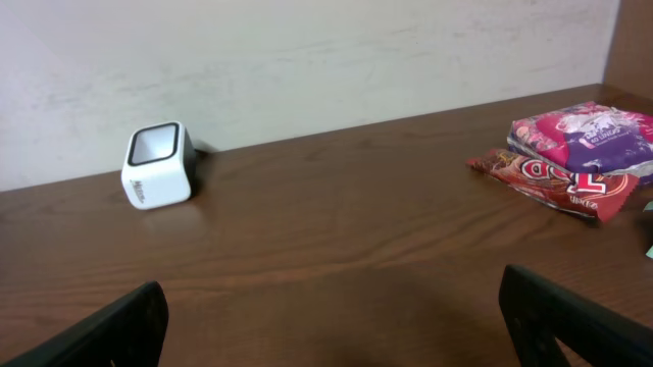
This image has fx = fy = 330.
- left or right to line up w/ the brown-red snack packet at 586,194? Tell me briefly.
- From what I can see, right.
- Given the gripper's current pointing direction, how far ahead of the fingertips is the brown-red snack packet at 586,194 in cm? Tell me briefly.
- Close to 20.0 centimetres.
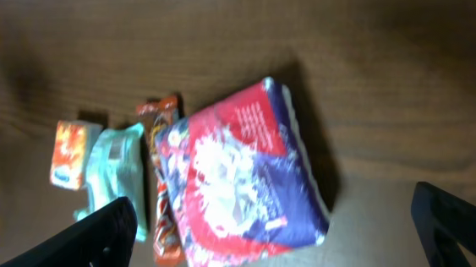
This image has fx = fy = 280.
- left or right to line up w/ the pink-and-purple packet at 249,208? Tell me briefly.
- From what I can see, left.
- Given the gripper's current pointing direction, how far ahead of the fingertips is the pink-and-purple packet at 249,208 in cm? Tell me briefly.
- Close to 8.5 centimetres.
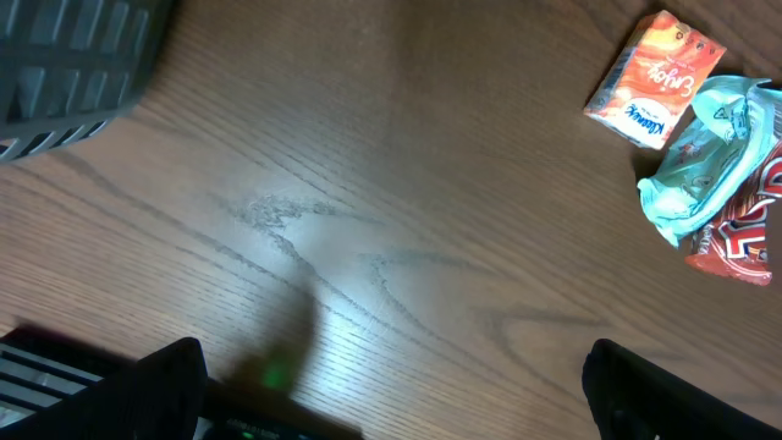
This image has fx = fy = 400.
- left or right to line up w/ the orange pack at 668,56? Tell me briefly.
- From what I can see, right.
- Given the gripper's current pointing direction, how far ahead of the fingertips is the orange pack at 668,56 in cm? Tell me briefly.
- Close to 20.2 centimetres.
